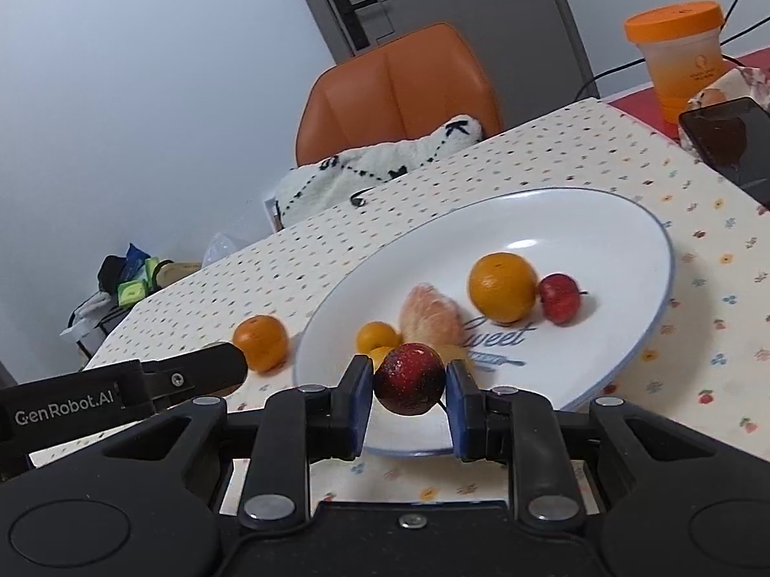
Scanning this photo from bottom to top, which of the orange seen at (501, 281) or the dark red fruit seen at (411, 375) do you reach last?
the orange
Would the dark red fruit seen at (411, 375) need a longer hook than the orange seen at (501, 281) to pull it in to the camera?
no
